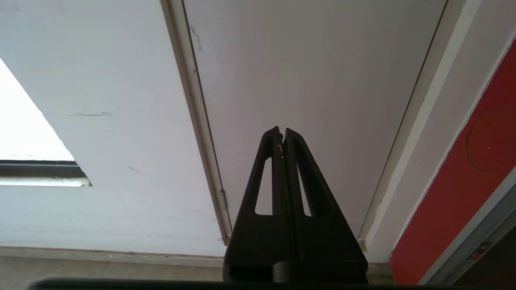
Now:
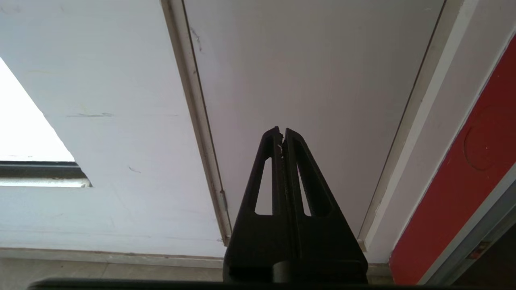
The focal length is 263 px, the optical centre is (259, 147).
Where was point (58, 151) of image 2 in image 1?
[58, 150]
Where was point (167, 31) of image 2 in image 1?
[166, 30]
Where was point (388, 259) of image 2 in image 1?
[388, 258]
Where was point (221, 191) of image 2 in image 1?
[221, 190]
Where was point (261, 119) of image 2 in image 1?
[261, 118]
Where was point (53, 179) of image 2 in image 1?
[53, 179]
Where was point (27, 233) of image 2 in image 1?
[27, 231]
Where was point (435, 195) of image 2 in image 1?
[436, 196]
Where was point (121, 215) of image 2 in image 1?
[121, 214]
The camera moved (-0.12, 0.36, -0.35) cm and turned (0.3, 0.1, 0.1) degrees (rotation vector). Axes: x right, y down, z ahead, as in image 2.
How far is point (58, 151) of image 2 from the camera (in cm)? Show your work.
Same point in image 1: (58, 150)
Lens distortion: small
With the camera's turn undone = (58, 150) rotated by (-0.3, -0.1, -0.1) degrees = (57, 152)
Shift in x = 57 - 58 = -1 px, too small to triangulate
Depth: about 89.2 cm
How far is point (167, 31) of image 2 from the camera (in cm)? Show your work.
Same point in image 1: (166, 30)
Lens distortion: small
With the camera's turn undone = (166, 30) rotated by (-0.3, -0.1, -0.1) degrees = (165, 32)
Shift in x = 165 - 167 = -2 px, too small to triangulate
Depth: about 52.9 cm
